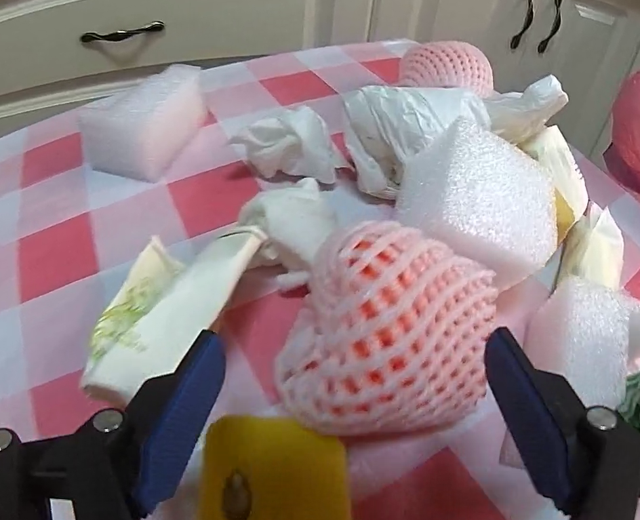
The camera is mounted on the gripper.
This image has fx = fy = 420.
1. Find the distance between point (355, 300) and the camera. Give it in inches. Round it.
Approximately 5 inches.
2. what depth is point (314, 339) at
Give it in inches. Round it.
Approximately 5 inches.
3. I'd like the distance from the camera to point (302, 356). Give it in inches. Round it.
Approximately 6 inches.
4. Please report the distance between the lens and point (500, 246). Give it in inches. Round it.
Approximately 7 inches.
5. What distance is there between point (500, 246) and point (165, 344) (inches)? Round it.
Approximately 6 inches.
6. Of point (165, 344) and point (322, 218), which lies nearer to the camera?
Point (165, 344).
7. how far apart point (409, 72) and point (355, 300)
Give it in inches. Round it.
Approximately 10 inches.
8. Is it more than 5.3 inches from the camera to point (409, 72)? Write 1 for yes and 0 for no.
1
